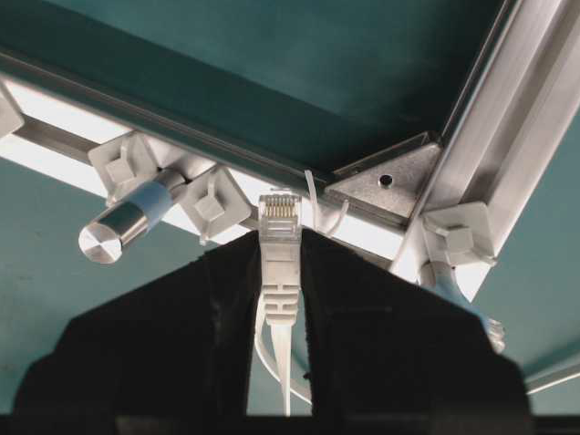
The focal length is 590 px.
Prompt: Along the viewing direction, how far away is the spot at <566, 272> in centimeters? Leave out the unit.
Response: 21.9

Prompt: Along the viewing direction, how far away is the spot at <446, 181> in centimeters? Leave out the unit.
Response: 18.4

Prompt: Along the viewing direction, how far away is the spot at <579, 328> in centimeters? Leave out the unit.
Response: 22.5

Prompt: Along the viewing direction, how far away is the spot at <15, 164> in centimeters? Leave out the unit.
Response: 24.5

